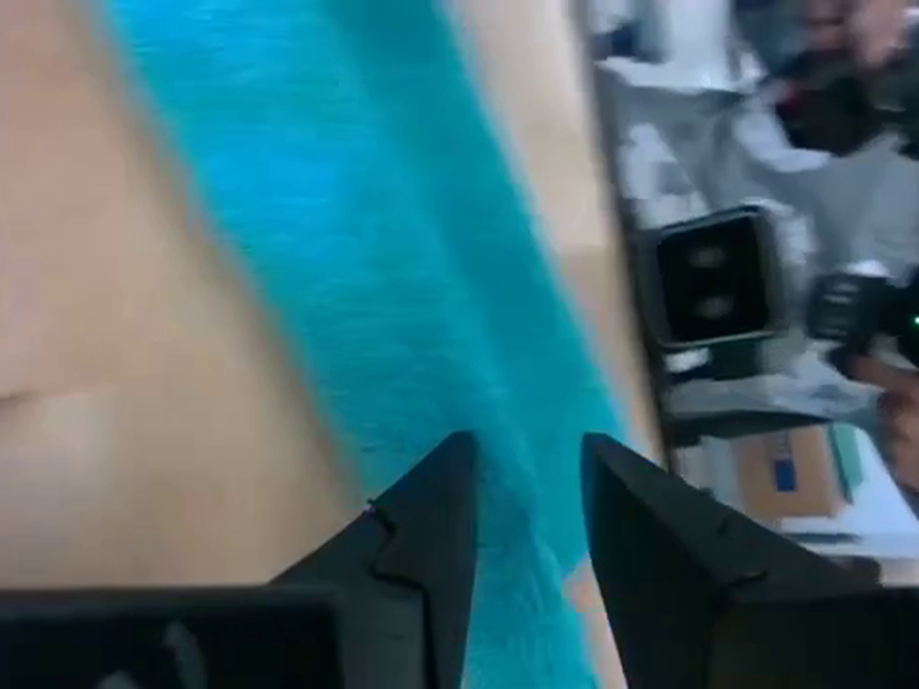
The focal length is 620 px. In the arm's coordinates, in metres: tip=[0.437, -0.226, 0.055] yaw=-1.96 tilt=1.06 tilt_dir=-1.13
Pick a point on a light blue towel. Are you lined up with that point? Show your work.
Light blue towel: at (309, 94)
Going straight down, the gripper lands at: (393, 478)
Offset right in the picture ≈ -0.038 m
Offset up in the picture ≈ 0.069 m
Picture right, in the arm's axes = (cos(yaw), sin(yaw)) = (cos(-1.96), sin(-1.96)) = (-0.379, -0.925)
Picture up, in the arm's axes = (-sin(yaw), cos(yaw)) = (0.925, -0.379)
Move = offset right × picture right + offset up × picture up = -0.038 × (-0.379, -0.925) + 0.069 × (0.925, -0.379) = (0.078, 0.009) m
New position = tip + move = (0.437, -0.226) + (0.078, 0.009) = (0.515, -0.217) m
Distance to move = √(0.078² + 0.009²) = 0.079 m
Lined up (within 0.02 m)? 0.079 ≥ 0.02, so no
